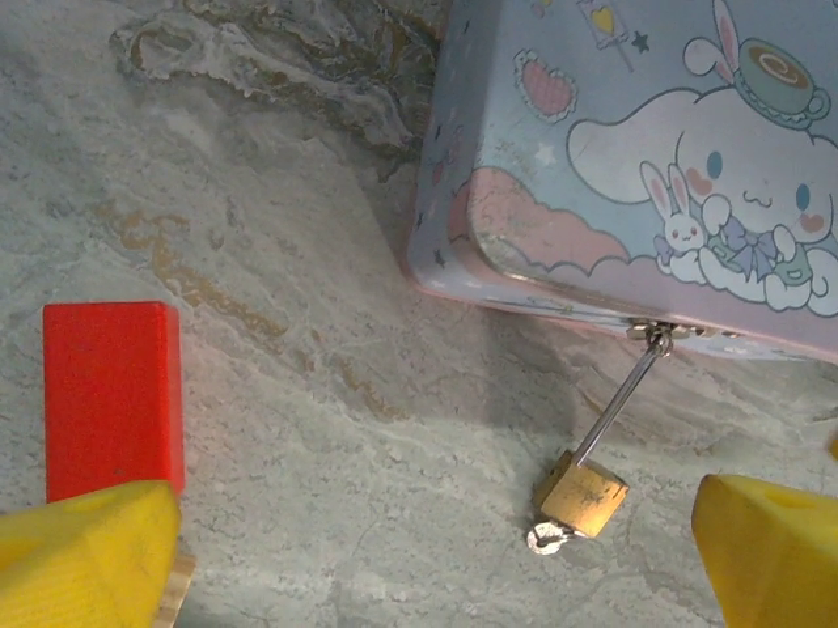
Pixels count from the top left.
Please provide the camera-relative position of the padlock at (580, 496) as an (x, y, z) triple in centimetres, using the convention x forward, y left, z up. (19.4, -5.9, -6.9)
